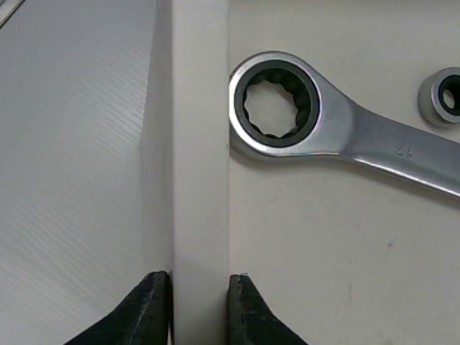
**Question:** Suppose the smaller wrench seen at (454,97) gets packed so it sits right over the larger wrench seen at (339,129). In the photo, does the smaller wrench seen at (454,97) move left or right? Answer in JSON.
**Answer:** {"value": "left"}

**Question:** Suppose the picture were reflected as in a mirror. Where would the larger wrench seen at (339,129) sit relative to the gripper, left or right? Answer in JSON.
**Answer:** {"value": "left"}

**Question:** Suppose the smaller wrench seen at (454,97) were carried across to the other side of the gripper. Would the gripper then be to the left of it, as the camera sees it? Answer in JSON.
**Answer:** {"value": "no"}

